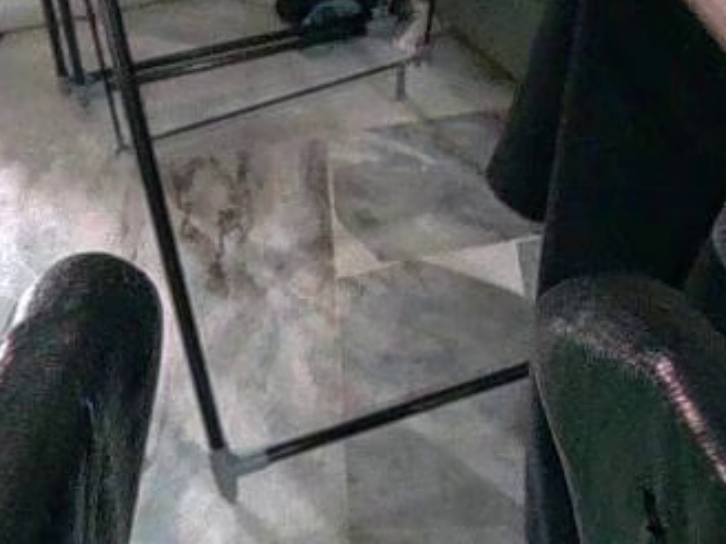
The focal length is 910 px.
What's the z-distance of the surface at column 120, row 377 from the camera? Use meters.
0.079 meters

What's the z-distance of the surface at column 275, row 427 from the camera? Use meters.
0.988 meters

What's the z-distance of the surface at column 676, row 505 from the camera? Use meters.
0.074 meters

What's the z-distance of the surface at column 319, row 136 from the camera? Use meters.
1.360 meters

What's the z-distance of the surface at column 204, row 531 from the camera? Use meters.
0.900 meters

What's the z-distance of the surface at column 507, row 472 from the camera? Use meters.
0.962 meters

